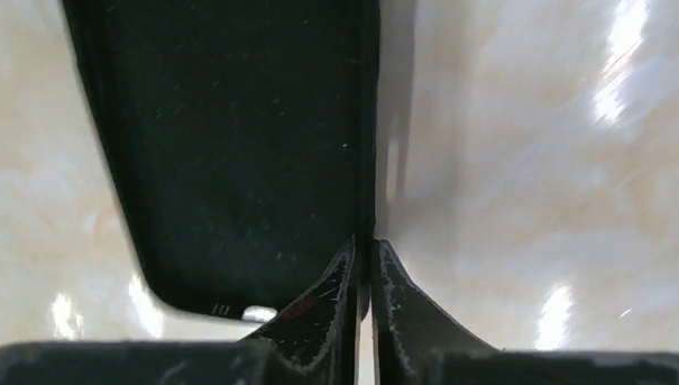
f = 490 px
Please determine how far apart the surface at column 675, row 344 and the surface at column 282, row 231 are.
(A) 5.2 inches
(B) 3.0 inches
A
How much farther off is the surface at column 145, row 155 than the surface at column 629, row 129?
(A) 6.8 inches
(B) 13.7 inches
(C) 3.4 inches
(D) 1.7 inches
D
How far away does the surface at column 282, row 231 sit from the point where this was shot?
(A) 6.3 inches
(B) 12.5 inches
A
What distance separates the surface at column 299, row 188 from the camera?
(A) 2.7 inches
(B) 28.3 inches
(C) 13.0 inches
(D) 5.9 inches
D
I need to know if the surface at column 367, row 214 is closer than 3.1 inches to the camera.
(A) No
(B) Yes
A
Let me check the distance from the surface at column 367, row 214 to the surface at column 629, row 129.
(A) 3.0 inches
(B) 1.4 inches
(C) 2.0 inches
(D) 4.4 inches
A
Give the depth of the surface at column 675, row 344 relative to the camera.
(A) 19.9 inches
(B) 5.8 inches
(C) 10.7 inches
B
